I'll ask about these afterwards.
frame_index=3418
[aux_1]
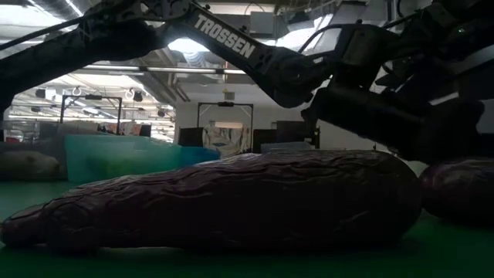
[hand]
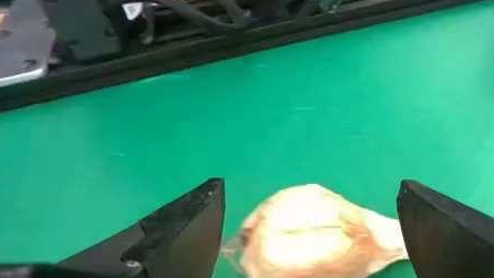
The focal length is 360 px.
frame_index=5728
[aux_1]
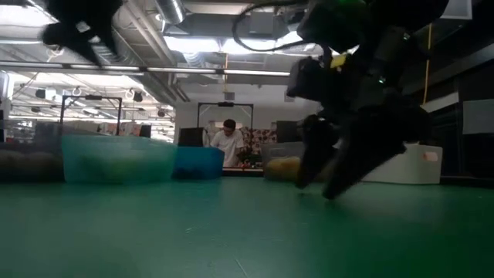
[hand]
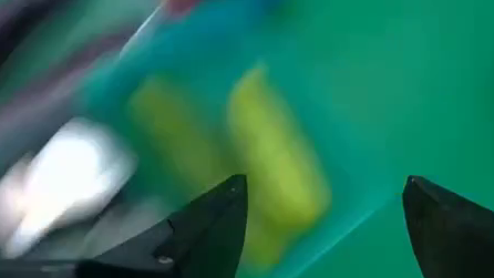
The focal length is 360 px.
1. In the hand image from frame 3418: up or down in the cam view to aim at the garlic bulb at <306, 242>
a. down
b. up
a
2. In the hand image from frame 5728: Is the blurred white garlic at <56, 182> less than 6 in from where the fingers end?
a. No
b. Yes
a
